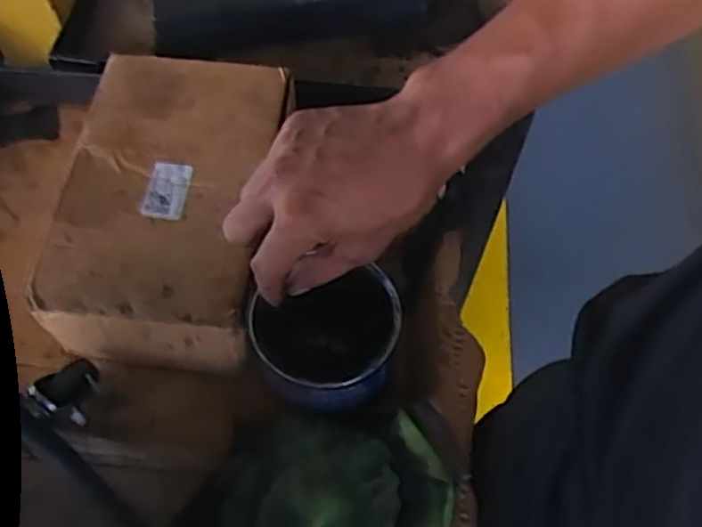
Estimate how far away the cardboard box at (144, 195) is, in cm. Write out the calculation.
Edges: (183, 59), (129, 362)
Real size ≈ 25.4 cm
Apparent size = √((183 - 129)² + (362 - 59)²) = 308 px
Focal length ≈ 710 px
Depth = focal length · real size / apparent size = 710 · 25.4 / 308 = 58.6 cm
